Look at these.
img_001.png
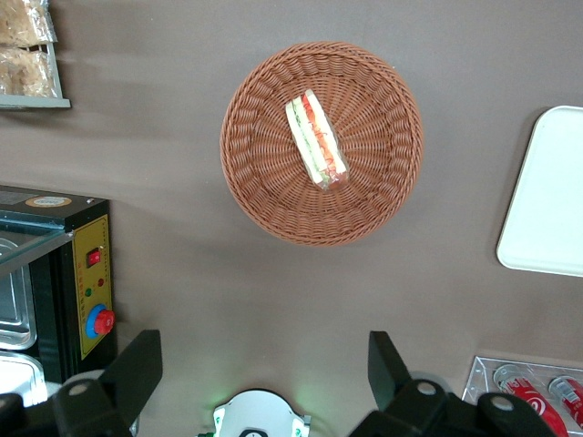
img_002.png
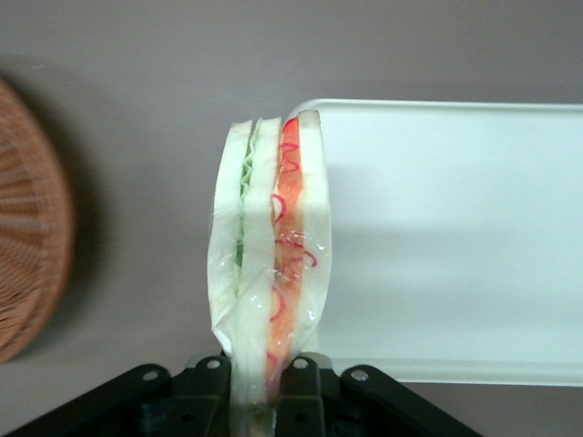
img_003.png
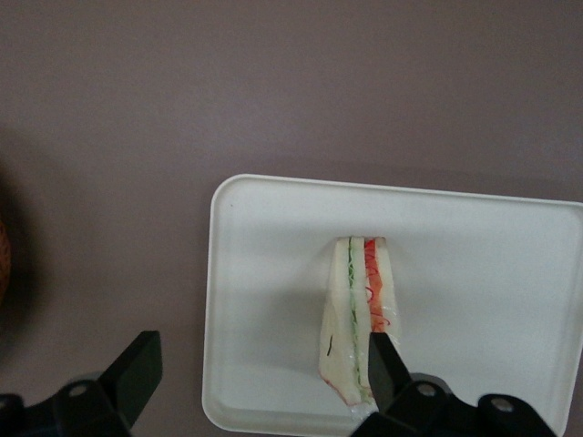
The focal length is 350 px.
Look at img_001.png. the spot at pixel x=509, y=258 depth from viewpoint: 24 in
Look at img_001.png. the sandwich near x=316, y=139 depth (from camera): 18 in
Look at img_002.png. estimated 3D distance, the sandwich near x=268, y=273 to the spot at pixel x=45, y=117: 12 in
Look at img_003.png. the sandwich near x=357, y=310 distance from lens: 11 in
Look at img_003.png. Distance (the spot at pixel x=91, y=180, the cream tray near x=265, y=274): 8 in
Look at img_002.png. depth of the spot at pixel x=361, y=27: 12 in
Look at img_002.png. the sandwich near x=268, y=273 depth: 5 in
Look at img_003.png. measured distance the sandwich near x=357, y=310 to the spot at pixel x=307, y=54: 9 in
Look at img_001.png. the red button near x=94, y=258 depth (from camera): 23 in
